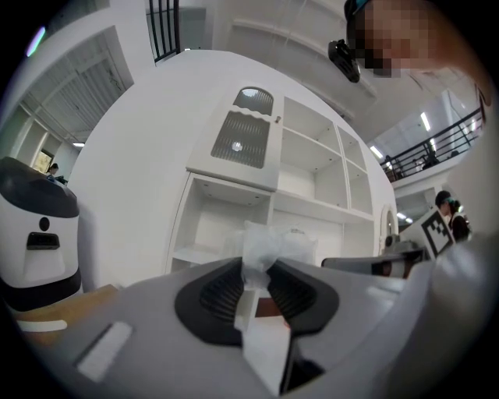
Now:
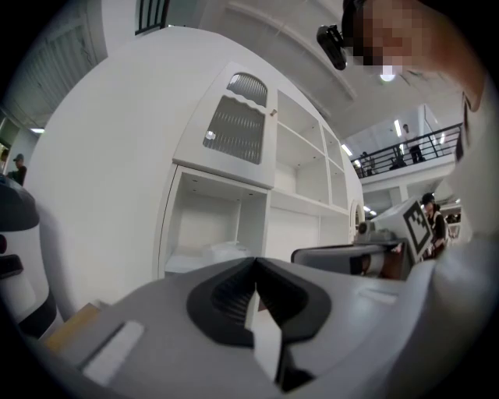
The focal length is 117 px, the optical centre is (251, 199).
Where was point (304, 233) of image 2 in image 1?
[324, 241]
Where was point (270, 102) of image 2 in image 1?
[276, 110]
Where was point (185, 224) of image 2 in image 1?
[201, 225]
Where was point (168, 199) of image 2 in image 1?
[181, 199]
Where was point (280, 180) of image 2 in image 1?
[294, 184]
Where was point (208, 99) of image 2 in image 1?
[217, 115]
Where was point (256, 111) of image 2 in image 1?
[261, 121]
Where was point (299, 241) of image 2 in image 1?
[318, 248]
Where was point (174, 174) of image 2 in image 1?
[187, 180]
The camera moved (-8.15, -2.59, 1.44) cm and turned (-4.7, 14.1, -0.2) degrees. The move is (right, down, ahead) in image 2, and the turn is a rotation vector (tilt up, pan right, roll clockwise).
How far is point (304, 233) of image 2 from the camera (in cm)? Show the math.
Same point in image 1: (324, 241)
Lens distortion: too large to triangulate
Depth ≈ 78.1 cm
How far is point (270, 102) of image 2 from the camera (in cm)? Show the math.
Same point in image 1: (276, 110)
Lens distortion: too large to triangulate
Depth ≈ 44.9 cm
